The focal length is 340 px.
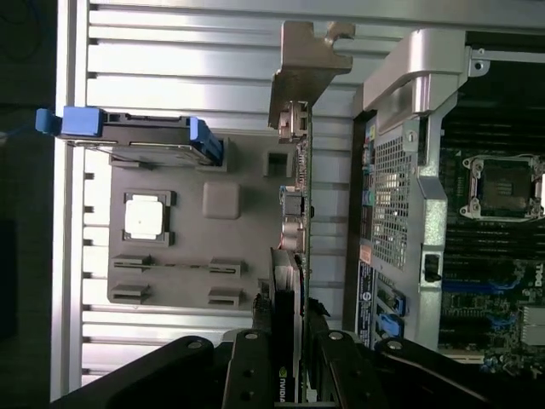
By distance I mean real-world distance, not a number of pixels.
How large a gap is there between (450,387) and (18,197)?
157.5 cm

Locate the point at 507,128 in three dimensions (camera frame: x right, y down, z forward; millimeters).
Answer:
(272, -93, 382)

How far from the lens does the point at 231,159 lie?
0.375 meters

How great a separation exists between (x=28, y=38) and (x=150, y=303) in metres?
1.393

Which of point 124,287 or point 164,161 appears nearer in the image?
point 164,161

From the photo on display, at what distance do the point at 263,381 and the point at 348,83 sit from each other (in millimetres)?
384

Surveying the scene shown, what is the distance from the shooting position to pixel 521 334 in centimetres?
39.1

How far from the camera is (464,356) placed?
0.381 metres

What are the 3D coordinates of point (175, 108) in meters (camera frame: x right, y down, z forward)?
(-0.115, -0.120, 0.401)

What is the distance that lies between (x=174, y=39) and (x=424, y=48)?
11.46 inches

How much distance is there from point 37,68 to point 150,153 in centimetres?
134.9

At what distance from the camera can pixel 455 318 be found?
0.392 meters

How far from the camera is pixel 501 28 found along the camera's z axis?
0.396 m

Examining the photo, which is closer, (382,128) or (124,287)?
(382,128)

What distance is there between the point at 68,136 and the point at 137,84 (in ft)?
0.602

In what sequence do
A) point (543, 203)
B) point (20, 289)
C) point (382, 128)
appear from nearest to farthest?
point (382, 128) → point (543, 203) → point (20, 289)

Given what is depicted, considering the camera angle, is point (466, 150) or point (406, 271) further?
point (466, 150)

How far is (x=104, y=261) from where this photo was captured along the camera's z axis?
1.331 ft

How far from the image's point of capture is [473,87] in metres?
0.307

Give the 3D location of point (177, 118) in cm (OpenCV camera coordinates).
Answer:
(-7.0, -6.6, 24.7)

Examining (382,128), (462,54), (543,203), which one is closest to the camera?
(462,54)

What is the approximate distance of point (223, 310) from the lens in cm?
40.8

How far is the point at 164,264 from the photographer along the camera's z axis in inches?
15.69
